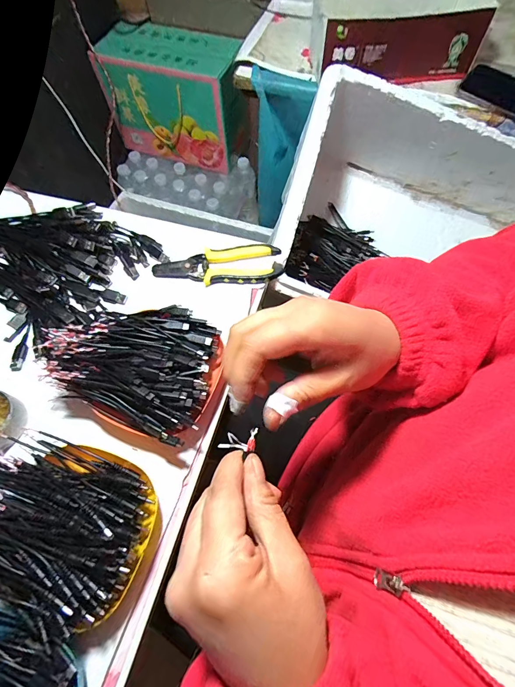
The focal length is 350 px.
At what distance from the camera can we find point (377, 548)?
9.05 inches

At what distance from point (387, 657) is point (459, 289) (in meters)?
0.227

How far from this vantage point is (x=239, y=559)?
0.158 m

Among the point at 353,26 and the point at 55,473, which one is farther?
the point at 353,26

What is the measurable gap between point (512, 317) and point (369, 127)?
48.6 cm

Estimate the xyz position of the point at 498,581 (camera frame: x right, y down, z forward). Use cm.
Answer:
(10.9, 10.8, 15.8)

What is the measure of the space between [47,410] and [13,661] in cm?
22.0

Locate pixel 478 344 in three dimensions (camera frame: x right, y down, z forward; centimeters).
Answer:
(16.2, 0.1, 25.6)

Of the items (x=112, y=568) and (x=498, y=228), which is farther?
(x=498, y=228)

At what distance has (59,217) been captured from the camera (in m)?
0.469

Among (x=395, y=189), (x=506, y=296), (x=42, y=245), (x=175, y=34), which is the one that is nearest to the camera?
(x=506, y=296)

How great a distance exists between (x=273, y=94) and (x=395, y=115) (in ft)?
0.727

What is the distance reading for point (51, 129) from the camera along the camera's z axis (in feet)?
2.341

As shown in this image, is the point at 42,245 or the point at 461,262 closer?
the point at 461,262

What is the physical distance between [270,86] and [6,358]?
0.601m

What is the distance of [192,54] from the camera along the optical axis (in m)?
0.769

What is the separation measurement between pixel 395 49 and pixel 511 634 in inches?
27.20

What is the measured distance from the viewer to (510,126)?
0.552 meters

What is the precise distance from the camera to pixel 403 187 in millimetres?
705

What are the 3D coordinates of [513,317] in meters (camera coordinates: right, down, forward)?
(0.179, -0.018, 0.244)

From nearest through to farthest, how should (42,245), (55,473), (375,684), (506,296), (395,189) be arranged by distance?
(375,684)
(506,296)
(55,473)
(42,245)
(395,189)

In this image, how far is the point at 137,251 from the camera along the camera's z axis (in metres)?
0.473

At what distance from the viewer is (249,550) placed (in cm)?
16.5
